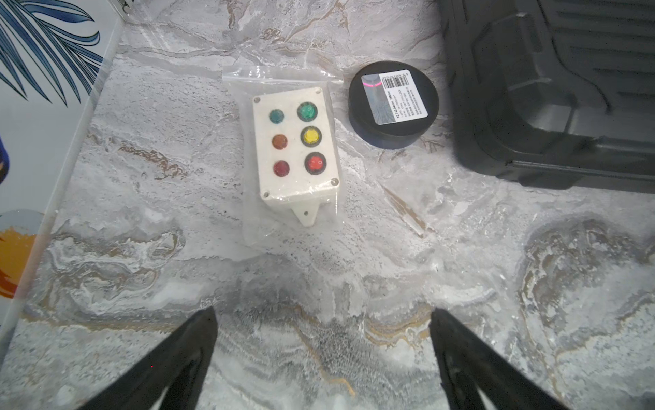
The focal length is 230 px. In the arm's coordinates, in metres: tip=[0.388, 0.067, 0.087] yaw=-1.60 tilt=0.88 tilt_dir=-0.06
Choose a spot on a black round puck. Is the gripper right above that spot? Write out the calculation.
Black round puck: at (393, 103)
Where the gripper would land: (320, 313)
Error right in the picture ~ 0.067 m
Error up in the picture ~ 0.162 m
Picture right, in the arm's axes = (cos(yaw), sin(yaw)) = (cos(-1.60), sin(-1.60)) = (-0.029, -1.000)
Picture up, in the arm's axes = (-sin(yaw), cos(yaw)) = (1.000, -0.029)
Move = error right * picture right + error up * picture up = 0.067 * (-0.029, -1.000) + 0.162 * (1.000, -0.029) = (0.160, -0.072) m
Target = tip + move = (0.388, 0.067) + (0.160, -0.072) = (0.548, -0.005) m
Distance to move = sqrt(0.160**2 + (-0.072)**2) = 0.175 m
Lined up (within 0.02 m)? 0.175 >= 0.02, so no
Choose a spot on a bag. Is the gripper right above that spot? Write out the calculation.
Bag: at (295, 142)
Where the gripper would land: (320, 313)
Error right in the picture ~ -0.018 m
Error up in the picture ~ 0.111 m
Picture right, in the arm's axes = (cos(yaw), sin(yaw)) = (cos(-1.60), sin(-1.60)) = (-0.029, -1.000)
Picture up, in the arm's axes = (-sin(yaw), cos(yaw)) = (1.000, -0.029)
Move = error right * picture right + error up * picture up = -0.018 * (-0.029, -1.000) + 0.111 * (1.000, -0.029) = (0.112, 0.015) m
Target = tip + move = (0.388, 0.067) + (0.112, 0.015) = (0.500, 0.082) m
Distance to move = sqrt(0.112**2 + 0.015**2) = 0.113 m
Lined up (within 0.02 m)? 0.113 >= 0.02, so no
